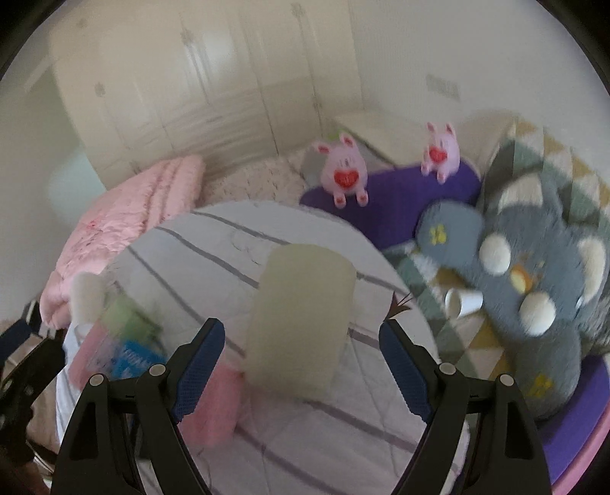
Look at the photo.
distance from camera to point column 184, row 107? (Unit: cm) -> 131.3
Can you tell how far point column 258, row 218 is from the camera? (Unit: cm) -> 32.6
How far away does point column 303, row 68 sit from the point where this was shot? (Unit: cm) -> 130.3
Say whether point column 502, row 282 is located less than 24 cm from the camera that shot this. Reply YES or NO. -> NO
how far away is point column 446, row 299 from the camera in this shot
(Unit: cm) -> 50.5
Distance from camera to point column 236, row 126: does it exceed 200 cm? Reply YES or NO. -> NO
